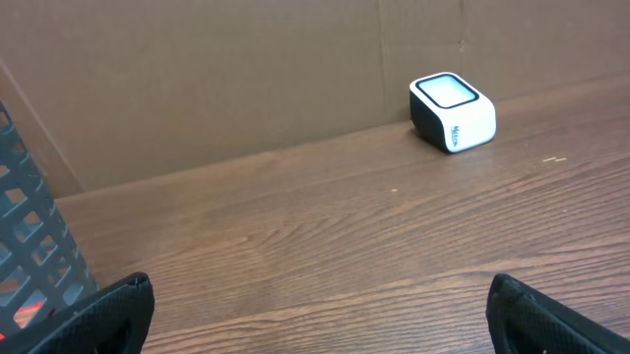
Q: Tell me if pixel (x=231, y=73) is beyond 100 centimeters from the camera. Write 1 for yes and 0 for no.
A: 0
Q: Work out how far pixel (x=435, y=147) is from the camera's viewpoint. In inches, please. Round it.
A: Approx. 20 inches.
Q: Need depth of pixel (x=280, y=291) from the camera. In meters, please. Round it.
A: Approx. 0.32 meters.
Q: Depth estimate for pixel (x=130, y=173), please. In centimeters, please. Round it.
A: Approx. 63 centimeters.
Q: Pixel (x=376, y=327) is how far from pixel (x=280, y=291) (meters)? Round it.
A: Approx. 0.10 meters.
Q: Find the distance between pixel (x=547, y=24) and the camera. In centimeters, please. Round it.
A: Approx. 56 centimeters.
